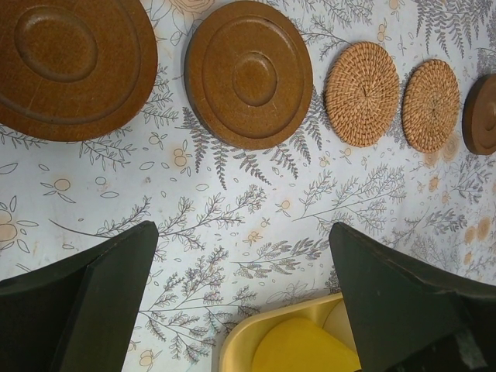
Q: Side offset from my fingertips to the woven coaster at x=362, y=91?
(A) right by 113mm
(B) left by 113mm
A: A
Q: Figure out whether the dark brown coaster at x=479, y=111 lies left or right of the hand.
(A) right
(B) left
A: A
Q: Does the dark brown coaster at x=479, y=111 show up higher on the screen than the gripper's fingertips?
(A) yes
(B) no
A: A
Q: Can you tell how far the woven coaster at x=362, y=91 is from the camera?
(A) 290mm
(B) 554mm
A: A
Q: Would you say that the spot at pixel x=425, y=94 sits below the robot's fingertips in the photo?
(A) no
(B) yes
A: A
